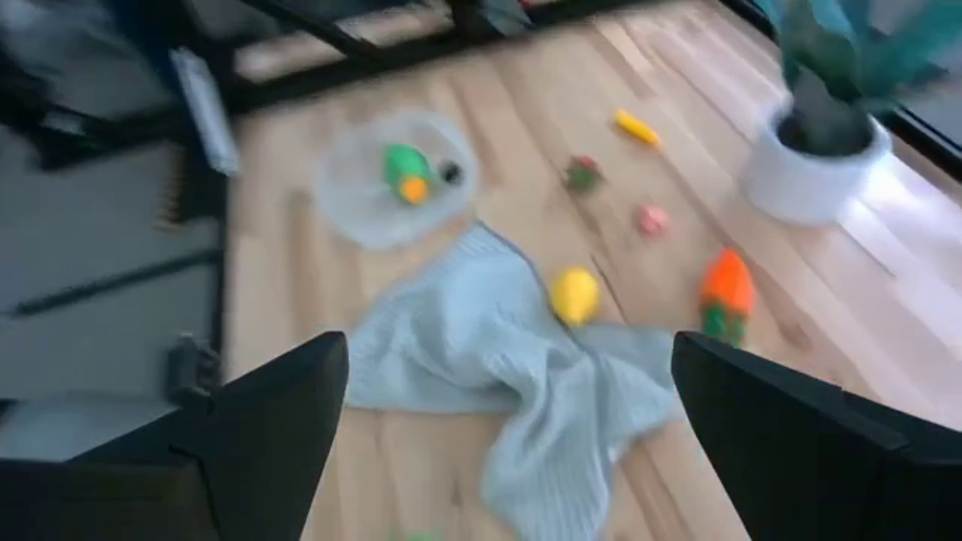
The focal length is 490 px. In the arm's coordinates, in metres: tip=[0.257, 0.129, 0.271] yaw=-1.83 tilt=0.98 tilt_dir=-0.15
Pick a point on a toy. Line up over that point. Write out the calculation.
Toy: at (726, 287)
Where the gripper would land: (561, 525)
Error right in the picture ~ 0.148 m
Error up in the picture ~ 0.171 m
Picture right, in the arm's axes = (cos(yaw), sin(yaw)) = (cos(-1.83), sin(-1.83)) = (-0.256, -0.967)
Picture up, in the arm's axes = (-sin(yaw), cos(yaw)) = (0.967, -0.256)
Move = error right * picture right + error up * picture up = 0.148 * (-0.256, -0.967) + 0.171 * (0.967, -0.256) = (0.127, -0.187) m
New position = tip + move = (0.257, 0.129) + (0.127, -0.187) = (0.384, -0.058) m
Distance to move = sqrt(0.127**2 + (-0.187)**2) = 0.226 m
Lined up already (within 0.02 m)? 0.226 >= 0.02, so no
